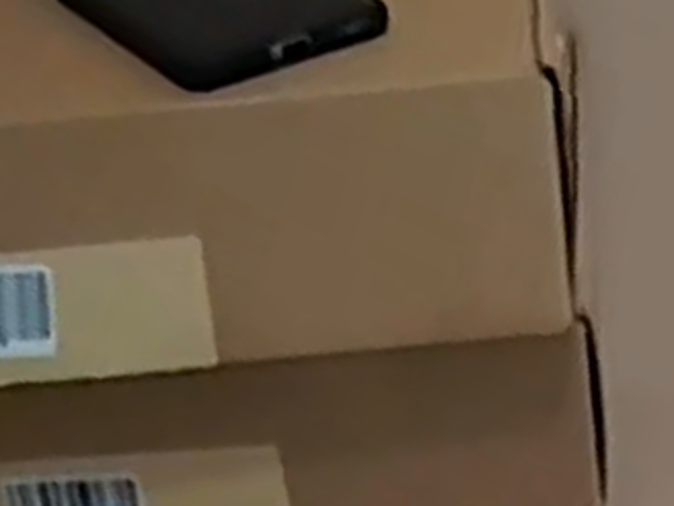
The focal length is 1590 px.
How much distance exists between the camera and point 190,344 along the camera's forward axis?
0.54 meters

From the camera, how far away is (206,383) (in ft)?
1.78

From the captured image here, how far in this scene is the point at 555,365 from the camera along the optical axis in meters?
0.54

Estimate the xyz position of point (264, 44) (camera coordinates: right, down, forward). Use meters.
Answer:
(-0.023, -0.069, 0.539)

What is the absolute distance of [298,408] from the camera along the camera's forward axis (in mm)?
547

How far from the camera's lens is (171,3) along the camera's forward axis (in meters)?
0.58

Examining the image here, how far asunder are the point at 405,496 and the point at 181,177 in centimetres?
14.0

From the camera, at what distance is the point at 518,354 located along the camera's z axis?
1.733 feet

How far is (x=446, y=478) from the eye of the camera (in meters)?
0.56

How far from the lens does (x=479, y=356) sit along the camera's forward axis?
1.732 ft

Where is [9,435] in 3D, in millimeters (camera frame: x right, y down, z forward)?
(-113, 64, 568)

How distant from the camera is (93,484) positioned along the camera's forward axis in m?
0.58

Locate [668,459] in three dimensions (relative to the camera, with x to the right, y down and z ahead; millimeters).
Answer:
(189, 118, 891)
